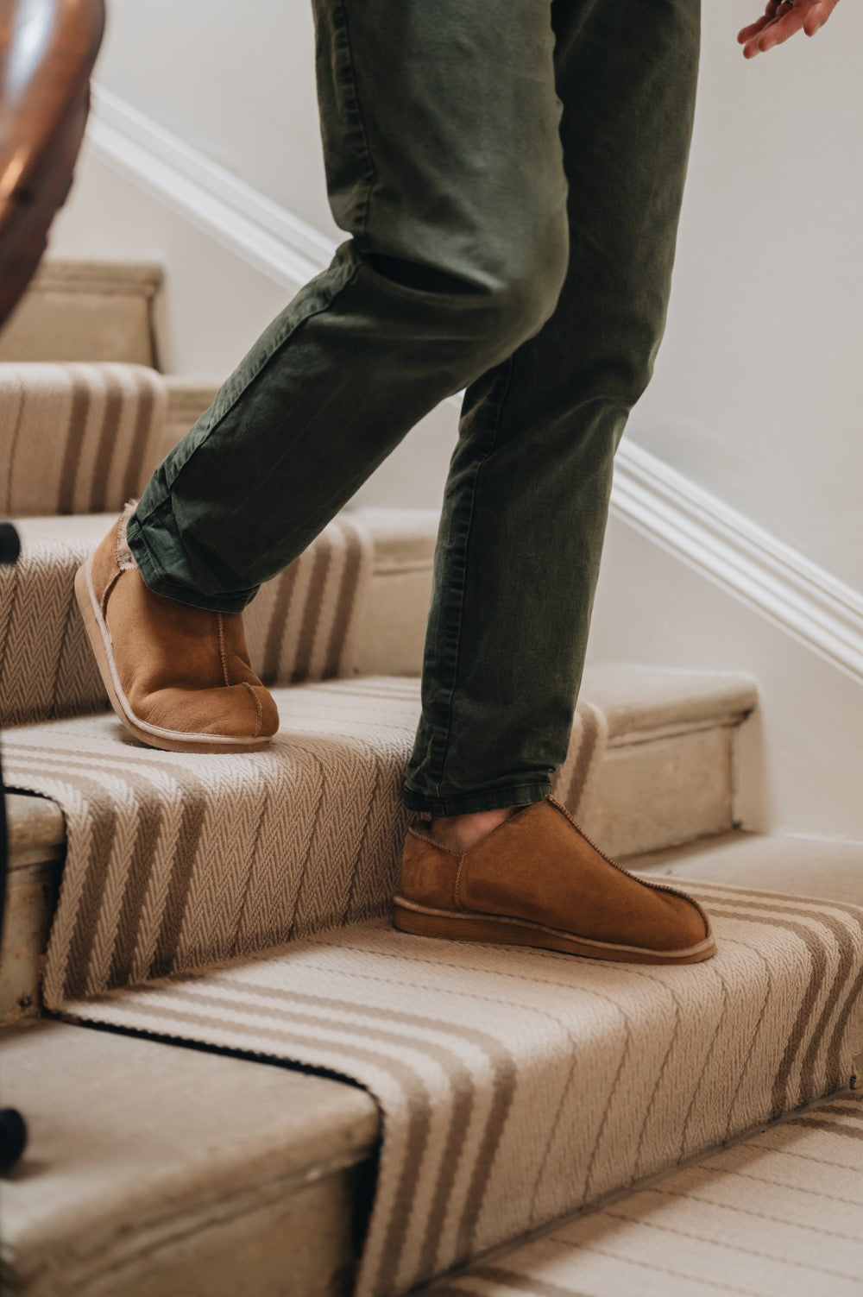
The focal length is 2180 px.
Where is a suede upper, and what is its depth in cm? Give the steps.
Pixel: (549, 884)
Edge pixels: (404, 850), (708, 920)
Size in the image = sqrt((708 - 404)**2 + (920 - 850)**2) = 312 px
True size ~ 27.0 cm
Depth = focal length * true size / size in the image = 2180 * 27.0 / 312 = 188.7 cm
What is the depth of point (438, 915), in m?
1.911
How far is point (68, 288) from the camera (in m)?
2.688
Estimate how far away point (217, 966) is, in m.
1.820
